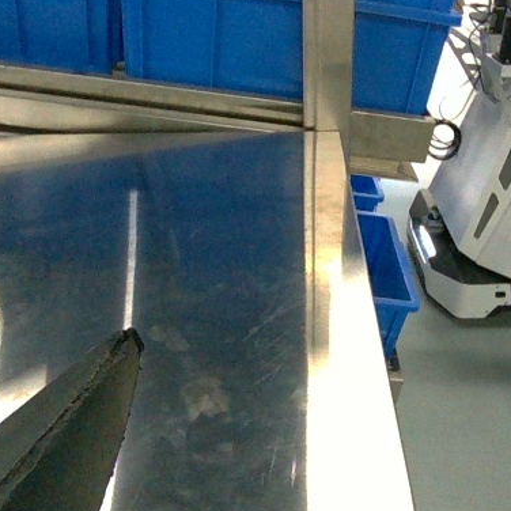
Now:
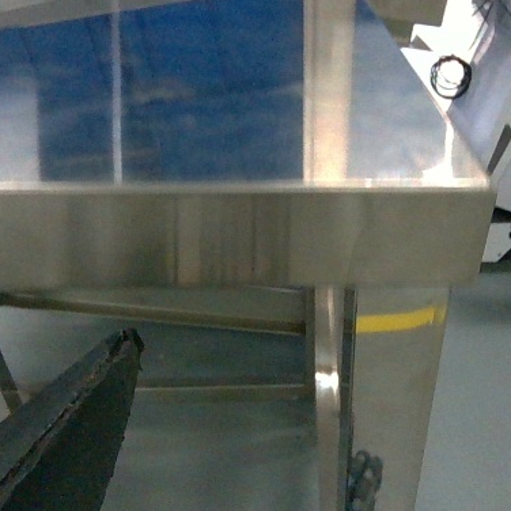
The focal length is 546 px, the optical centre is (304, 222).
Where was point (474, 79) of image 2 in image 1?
[464, 142]
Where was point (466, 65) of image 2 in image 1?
[457, 129]
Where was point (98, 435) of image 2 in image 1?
on the gripper
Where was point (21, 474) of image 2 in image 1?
on the gripper
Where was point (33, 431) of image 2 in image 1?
on the gripper
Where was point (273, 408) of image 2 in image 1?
hidden
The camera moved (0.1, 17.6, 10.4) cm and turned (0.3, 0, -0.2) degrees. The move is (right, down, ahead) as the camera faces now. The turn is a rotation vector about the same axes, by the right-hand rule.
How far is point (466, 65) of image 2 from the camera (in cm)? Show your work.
Match in image 1: (457, 129)
Lens distortion: small
Corrected for the turn = (457, 129) rotated by (-0.3, 0, 0.2) degrees = (457, 132)
Disparity in y = 132 - 65 = 67 px
Pixels from centre = 132 - 222 = -90 px
Depth = (focal length * move down - pixels from centre * move ahead) / disparity = (546 * 17.6 - (-90) * 10.4) / 67 = (9609.6 - (-936)) / 67 = 10545.6 / 67 = 157.4 cm
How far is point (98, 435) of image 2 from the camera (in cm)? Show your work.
Match in image 1: it moves with the camera, so can't triangulate
Depth ≈ 8.7 cm
